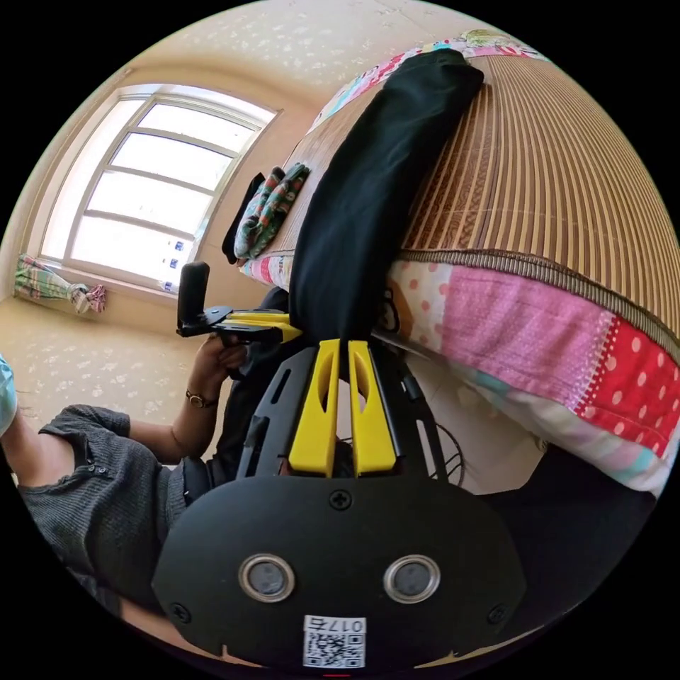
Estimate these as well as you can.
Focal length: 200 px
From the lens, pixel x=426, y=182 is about 15.5 cm away.
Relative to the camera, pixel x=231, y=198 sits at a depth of 117.4 cm.
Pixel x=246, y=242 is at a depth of 49.3 cm.
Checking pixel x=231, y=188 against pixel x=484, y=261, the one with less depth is pixel x=484, y=261.
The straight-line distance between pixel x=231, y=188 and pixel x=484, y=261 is 184.5 cm.
